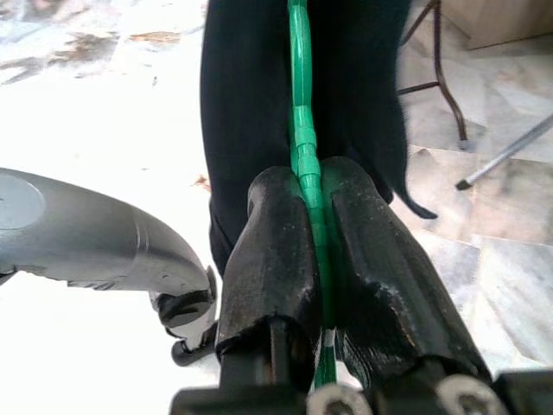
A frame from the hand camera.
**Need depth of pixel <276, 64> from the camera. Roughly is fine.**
97 mm

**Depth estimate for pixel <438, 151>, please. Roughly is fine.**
1087 mm

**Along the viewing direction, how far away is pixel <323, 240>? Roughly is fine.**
72 mm

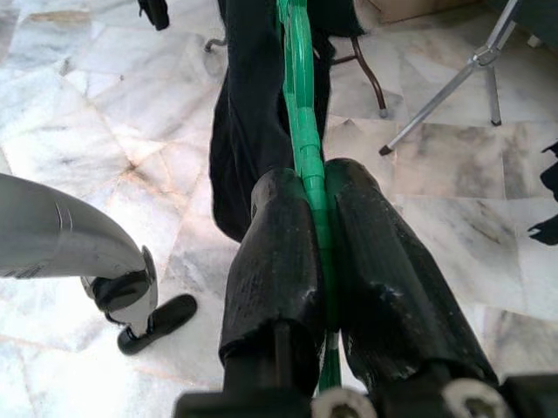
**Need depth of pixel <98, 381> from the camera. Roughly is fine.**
761 mm

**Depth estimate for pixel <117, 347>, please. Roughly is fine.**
799 mm

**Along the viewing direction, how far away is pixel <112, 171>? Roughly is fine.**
1064 mm

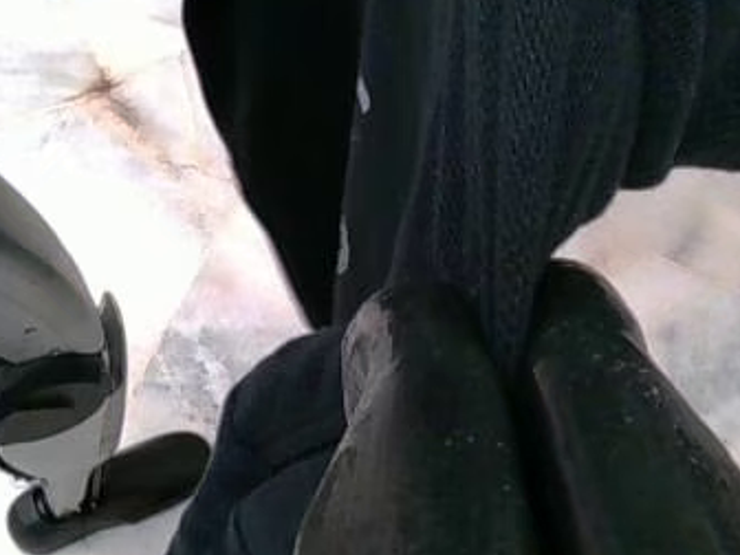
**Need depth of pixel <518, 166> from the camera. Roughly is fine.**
82 mm

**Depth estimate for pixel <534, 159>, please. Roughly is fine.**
82 mm

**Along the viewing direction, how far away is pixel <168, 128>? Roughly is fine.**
1020 mm

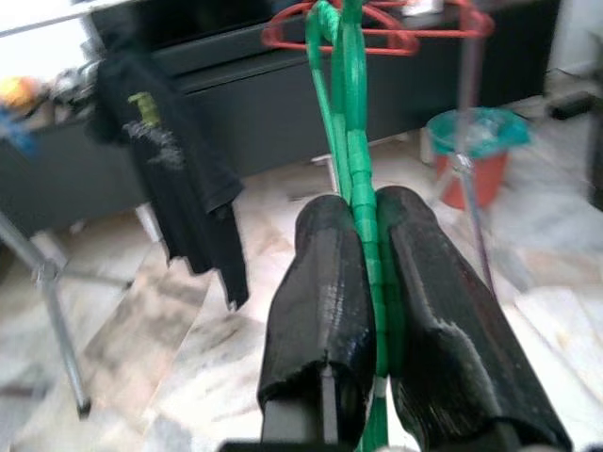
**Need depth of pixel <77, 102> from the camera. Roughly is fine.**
1126 mm

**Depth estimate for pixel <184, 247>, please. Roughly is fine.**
915 mm

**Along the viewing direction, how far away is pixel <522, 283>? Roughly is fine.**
993 mm

